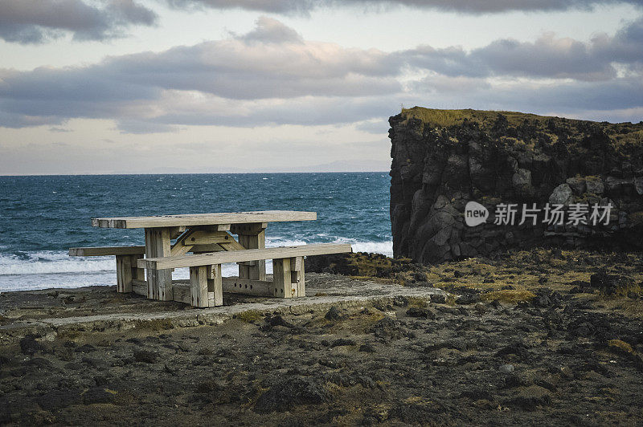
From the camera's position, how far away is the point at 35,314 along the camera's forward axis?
8.18 meters

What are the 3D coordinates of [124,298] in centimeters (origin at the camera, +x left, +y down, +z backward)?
(312, 134, -945)

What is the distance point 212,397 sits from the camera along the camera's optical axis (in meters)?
4.90

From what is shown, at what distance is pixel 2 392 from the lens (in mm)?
5074

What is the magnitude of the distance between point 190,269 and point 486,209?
46.7ft

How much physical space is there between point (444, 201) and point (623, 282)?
11.4 m

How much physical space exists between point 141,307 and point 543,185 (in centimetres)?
1541

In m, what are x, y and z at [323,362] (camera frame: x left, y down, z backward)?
(-0.02, 1.45, -5.80)

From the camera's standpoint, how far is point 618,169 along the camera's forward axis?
1880 cm

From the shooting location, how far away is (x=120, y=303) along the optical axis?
29.3 ft

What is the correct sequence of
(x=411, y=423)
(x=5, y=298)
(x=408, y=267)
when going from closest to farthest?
(x=411, y=423) → (x=5, y=298) → (x=408, y=267)

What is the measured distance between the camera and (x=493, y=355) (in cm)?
610

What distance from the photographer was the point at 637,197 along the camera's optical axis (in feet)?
59.3

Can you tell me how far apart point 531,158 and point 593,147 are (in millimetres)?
2005

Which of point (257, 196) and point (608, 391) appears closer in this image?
point (608, 391)

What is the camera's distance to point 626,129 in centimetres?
2142

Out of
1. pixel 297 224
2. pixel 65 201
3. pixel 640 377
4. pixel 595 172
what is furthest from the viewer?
pixel 65 201

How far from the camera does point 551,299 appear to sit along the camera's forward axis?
9062 mm

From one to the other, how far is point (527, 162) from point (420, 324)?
14266 millimetres

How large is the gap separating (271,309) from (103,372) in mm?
2752

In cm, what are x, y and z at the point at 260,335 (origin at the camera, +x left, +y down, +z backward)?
(72, 143, -702)

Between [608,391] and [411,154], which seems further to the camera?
[411,154]

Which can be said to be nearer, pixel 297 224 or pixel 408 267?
pixel 408 267
